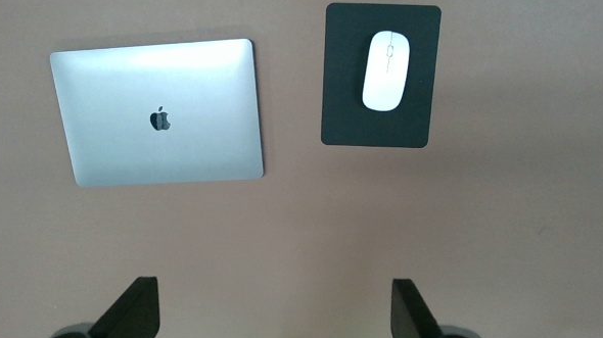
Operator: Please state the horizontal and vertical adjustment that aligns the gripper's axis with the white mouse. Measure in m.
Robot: In the plane at right angles to the fingers, the tool must move to align with the white mouse by 0.129 meters right and 0.136 meters up.
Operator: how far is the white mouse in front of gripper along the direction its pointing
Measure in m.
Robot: Looking down the gripper's axis, the fingertips are behind the white mouse by 0.404 meters.
